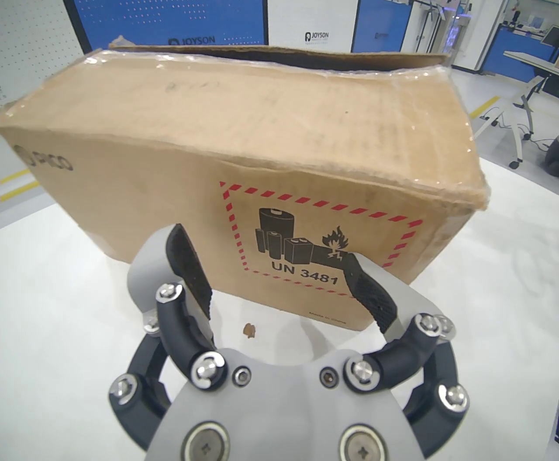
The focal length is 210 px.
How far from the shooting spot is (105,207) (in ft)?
0.485

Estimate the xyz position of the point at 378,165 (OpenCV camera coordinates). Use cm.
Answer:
(3.8, -2.7, 8.4)

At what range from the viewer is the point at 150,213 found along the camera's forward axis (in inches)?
5.44

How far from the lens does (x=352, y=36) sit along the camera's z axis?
2532 mm

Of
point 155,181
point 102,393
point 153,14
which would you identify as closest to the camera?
point 155,181

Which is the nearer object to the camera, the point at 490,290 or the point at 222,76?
the point at 222,76

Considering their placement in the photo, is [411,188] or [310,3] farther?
[310,3]

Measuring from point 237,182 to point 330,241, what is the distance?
2.24 inches

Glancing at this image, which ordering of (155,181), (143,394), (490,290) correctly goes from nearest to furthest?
(143,394)
(155,181)
(490,290)

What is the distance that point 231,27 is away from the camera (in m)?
1.689

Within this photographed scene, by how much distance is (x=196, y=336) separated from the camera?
7.1cm

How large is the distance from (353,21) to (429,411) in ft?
11.829

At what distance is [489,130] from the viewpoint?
2.148m

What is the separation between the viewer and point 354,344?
0.189 m

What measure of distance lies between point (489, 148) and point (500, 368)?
8.588ft

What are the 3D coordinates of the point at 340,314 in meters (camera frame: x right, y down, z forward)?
(0.048, 0.071, 0.177)

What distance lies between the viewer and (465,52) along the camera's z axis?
3570 millimetres

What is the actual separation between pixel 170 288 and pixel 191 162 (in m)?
0.057

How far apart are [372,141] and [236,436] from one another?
112 mm

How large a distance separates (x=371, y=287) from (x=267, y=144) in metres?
0.080

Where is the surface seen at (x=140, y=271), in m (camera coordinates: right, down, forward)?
(-0.060, 0.017, 0.084)

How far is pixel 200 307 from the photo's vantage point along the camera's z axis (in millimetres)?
91

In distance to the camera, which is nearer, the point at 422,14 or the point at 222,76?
the point at 222,76
